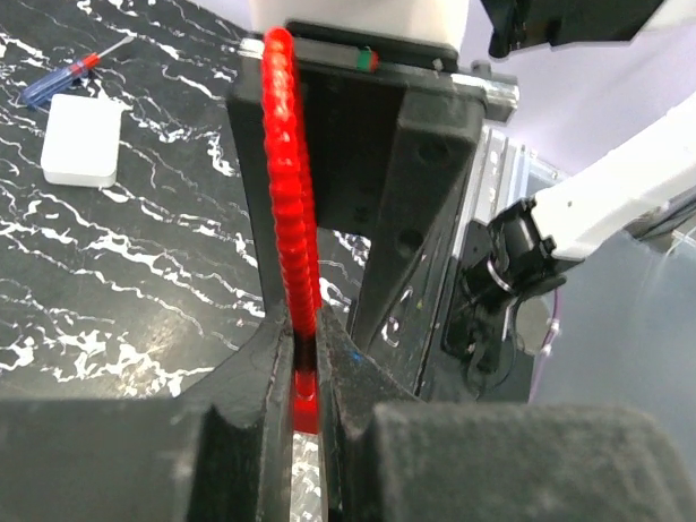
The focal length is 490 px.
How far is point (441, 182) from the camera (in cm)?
13.4
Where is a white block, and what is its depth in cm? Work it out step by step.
Position in the image: (83, 131)
Opposite edges: (45, 138), (118, 144)
Span in the image = √((118 - 45)² + (144 - 138)²) = 73 px
Real span ≈ 7.1 cm
Depth = focal length × real span / span in the image = 490 × 7.1 / 73 = 47.7 cm
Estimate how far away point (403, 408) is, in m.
0.034
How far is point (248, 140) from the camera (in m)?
0.141
